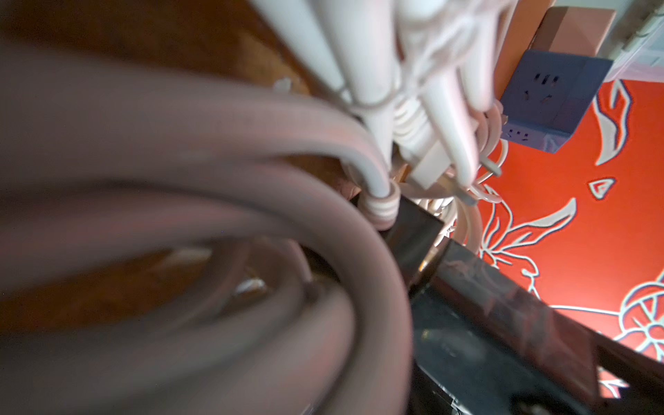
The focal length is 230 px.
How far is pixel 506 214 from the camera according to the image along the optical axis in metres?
0.553

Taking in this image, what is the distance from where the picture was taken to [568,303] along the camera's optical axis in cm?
50.9

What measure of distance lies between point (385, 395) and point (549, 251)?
660 mm

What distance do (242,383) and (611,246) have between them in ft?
2.315

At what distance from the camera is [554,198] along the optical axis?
502 millimetres

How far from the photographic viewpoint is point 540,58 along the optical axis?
20.8 cm

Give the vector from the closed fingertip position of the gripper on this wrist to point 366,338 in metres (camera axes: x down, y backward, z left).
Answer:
(-0.018, 0.037, -0.008)

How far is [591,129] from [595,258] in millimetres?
248

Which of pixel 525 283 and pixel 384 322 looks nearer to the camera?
pixel 384 322

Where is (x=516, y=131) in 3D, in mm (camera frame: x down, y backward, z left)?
(-63, -227, -177)

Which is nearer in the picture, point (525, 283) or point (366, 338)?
point (366, 338)

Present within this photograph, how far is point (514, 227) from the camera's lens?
54.8cm

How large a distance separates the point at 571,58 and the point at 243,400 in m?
0.302

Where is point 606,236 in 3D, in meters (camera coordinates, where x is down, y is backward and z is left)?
(0.067, -0.464, -0.543)

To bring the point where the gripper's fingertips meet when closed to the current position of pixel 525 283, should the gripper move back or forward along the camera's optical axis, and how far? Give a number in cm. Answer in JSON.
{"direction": "forward", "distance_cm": 45.1}

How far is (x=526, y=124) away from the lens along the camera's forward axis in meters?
0.213

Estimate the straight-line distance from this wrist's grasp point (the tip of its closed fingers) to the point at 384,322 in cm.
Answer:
4.4

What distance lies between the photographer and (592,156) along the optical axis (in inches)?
18.30

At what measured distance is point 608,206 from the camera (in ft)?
1.508

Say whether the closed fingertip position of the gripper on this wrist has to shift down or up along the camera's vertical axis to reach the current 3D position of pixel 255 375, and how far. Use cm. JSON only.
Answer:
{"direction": "up", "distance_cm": 1.7}

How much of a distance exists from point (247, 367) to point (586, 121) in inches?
27.22

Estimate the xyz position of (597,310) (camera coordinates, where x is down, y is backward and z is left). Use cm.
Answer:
(21.6, -48.5, -54.7)

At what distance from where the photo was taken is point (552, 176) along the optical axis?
1.645 feet

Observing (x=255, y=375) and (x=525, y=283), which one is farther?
(x=525, y=283)

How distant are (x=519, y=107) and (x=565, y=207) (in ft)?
1.425
